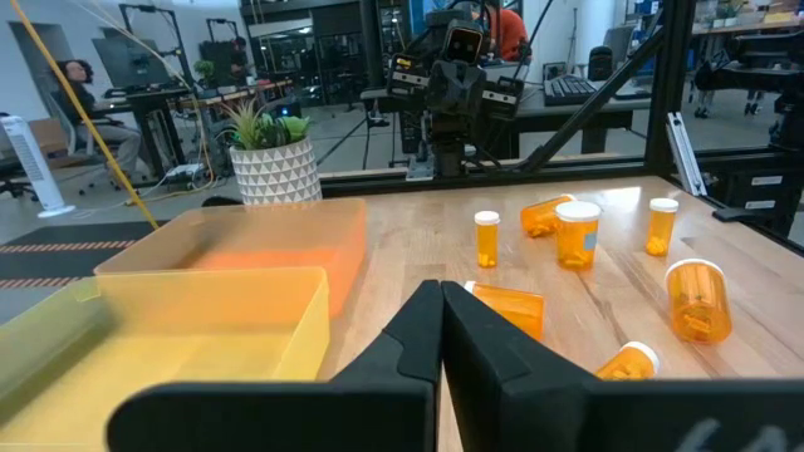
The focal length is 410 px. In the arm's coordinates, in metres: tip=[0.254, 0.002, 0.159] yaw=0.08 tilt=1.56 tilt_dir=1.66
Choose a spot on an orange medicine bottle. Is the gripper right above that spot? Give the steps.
Orange medicine bottle: pixel (662, 206)
Where the gripper would land: below the picture
Error right in the picture ≈ 0.253 m
Error up in the picture ≈ 0.318 m
Picture right, in the arm's axes = (cos(yaw), sin(yaw)) = (cos(0.08), sin(0.08)) = (0.997, 0.080)
Picture up, in the arm's axes = (-sin(yaw), cos(yaw)) = (-0.080, 0.997)
Move = error right × picture right + error up × picture up = 0.253 × (0.997, 0.080) + 0.318 × (-0.080, 0.997) = (0.227, 0.337) m
Goal = tip + move = (0.254, 0.002) + (0.227, 0.337) = (0.481, 0.339) m
Length of the move = √(0.227² + 0.337²) = 0.406 m
Lined up (within 0.02 m)? 0.406 ≥ 0.02, so no
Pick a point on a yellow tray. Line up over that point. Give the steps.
Yellow tray: pixel (127, 333)
Where the gripper would land: below the picture
Error right in the picture ≈ -0.308 m
Error up in the picture ≈ 0.243 m
Picture right, in the arm's axes = (cos(yaw), sin(yaw)) = (cos(0.08), sin(0.08)) = (0.997, 0.080)
Picture up, in the arm's axes = (-sin(yaw), cos(yaw)) = (-0.080, 0.997)
Move = error right × picture right + error up × picture up = -0.308 × (0.997, 0.080) + 0.243 × (-0.080, 0.997) = (-0.327, 0.218) m
Goal = tip + move = (0.254, 0.002) + (-0.327, 0.218) = (-0.073, 0.220) m
Length of the move = √((-0.327)² + 0.218²) = 0.393 m
Lined up before the move (within 0.02 m)? 0.393 ≥ 0.02, so no
